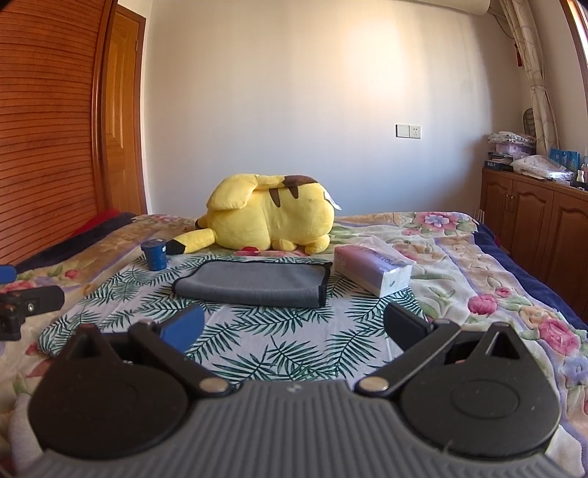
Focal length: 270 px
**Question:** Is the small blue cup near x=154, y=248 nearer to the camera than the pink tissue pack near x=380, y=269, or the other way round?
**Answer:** the pink tissue pack

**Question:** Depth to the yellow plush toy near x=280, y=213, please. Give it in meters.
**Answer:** 0.737 m

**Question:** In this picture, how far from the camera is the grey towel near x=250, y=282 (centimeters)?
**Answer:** 51.0 cm

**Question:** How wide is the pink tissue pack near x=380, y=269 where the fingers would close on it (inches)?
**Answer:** 3.8 in

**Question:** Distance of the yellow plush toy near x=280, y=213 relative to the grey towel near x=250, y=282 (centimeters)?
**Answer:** 27.8 cm

